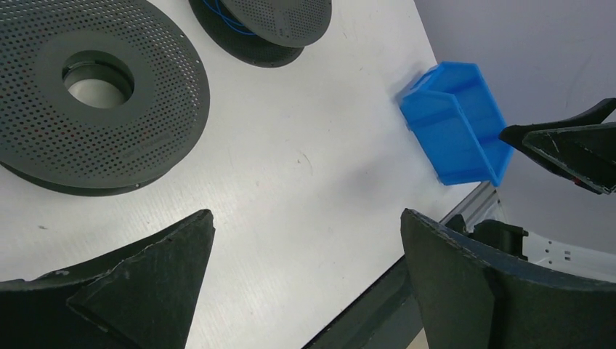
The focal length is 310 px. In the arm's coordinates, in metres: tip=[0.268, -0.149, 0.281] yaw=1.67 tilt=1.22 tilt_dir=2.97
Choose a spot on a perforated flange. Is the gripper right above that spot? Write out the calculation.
Perforated flange: at (75, 145)
Spot straight below the gripper: (172, 241)
Offset right in the image: about -0.102 m
Offset up in the image: about 0.073 m
Image right, in the arm's axes = (cos(yaw), sin(yaw)) = (cos(1.67), sin(1.67)) = (-0.099, 0.995)
Image up, in the arm's axes = (-sin(yaw), cos(yaw)) = (-0.995, -0.099)
Move = offset right * image right + offset up * image up = -0.102 * (-0.099, 0.995) + 0.073 * (-0.995, -0.099) = (-0.063, -0.109) m
New position = tip + move = (0.268, -0.149) + (-0.063, -0.109) = (0.205, -0.258) m
Distance to move = sqrt((-0.063)^2 + (-0.109)^2) = 0.126 m
Lined up (within 0.02 m)? 0.126 >= 0.02, so no
